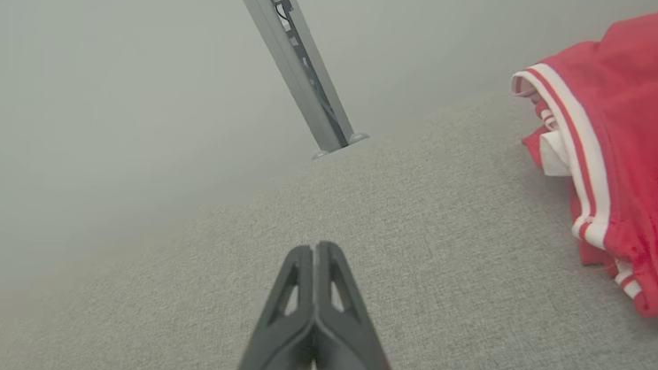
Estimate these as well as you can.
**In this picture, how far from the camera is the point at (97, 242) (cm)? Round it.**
89

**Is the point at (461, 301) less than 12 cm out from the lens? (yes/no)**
no

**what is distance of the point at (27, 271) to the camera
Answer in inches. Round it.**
36

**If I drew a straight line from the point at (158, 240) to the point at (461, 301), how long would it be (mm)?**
350

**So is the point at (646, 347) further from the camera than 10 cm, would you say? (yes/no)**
yes

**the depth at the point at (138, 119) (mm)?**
756

